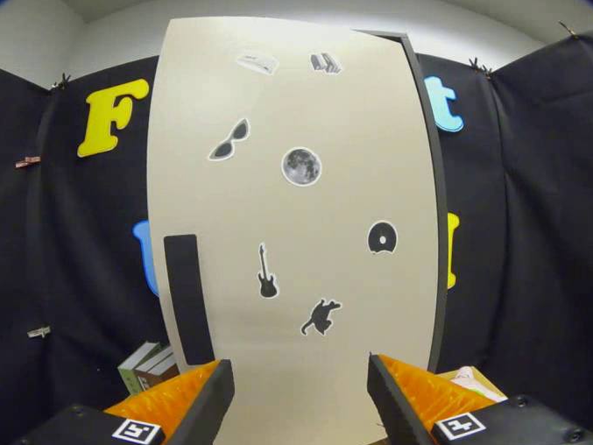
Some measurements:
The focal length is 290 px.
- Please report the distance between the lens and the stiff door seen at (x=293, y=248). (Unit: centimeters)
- About 32.2 centimeters.
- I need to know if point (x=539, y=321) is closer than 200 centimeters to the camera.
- Yes.
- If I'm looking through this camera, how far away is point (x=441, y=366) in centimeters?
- Estimated at 103.5 centimeters.
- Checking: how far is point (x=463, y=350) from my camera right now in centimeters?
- The camera is 103.6 centimeters from point (x=463, y=350).
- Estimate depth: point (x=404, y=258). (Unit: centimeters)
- It's roughly 36.4 centimeters from the lens.
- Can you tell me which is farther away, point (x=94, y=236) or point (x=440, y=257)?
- Point (x=94, y=236) is the farther one.
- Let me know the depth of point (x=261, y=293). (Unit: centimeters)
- Around 30.9 centimeters.
